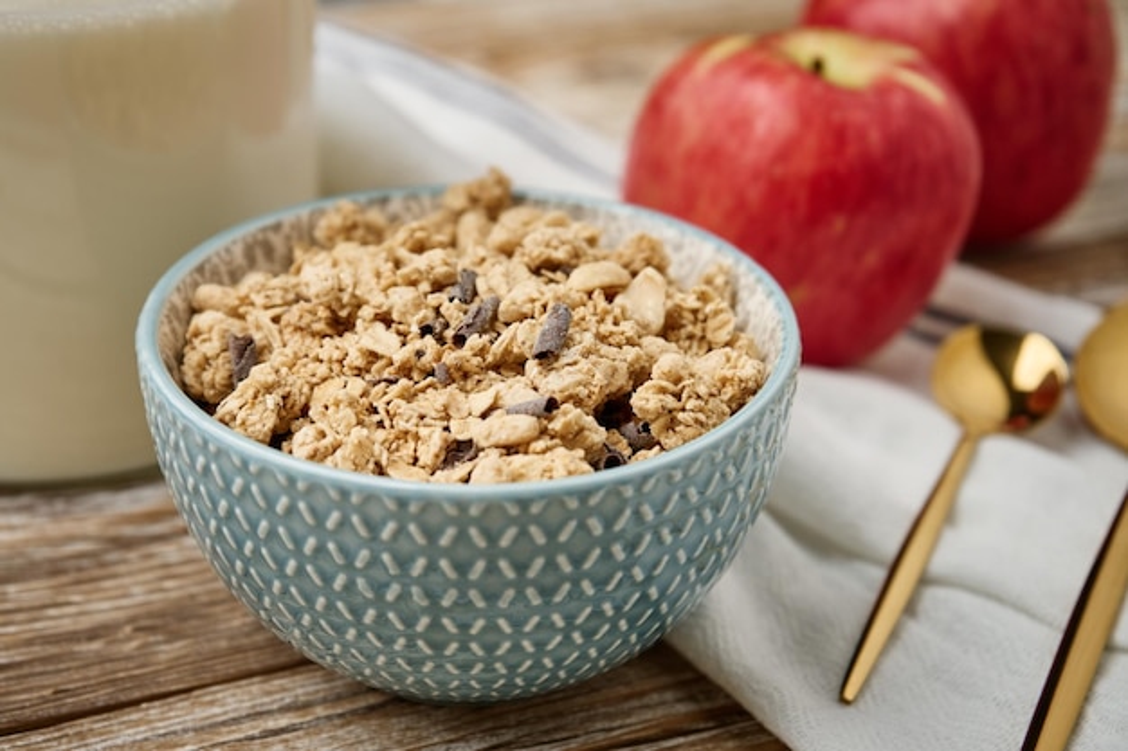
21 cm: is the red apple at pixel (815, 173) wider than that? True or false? False.
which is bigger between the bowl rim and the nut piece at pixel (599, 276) The bowl rim.
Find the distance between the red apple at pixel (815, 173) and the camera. 46 cm.
